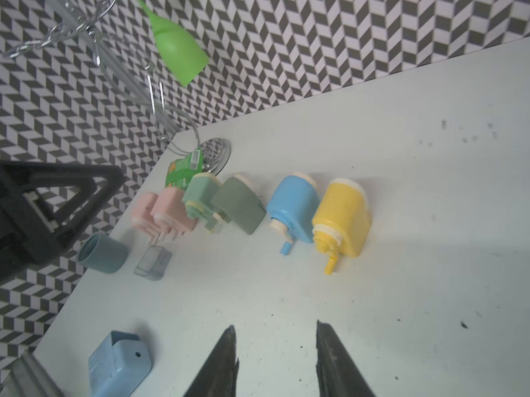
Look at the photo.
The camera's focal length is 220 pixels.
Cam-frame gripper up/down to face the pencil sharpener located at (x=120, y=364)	down
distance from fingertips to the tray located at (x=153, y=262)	41.3 centimetres
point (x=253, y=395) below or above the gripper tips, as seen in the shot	below
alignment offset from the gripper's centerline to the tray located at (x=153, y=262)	21.1 centimetres to the left; 21.1 centimetres down
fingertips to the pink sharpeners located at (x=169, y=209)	40.7 centimetres
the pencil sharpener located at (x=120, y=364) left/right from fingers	19.1 centimetres to the left
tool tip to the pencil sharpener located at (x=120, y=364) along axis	11.6 centimetres
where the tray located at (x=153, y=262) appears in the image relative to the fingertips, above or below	above
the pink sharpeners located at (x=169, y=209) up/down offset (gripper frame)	12.7 centimetres down
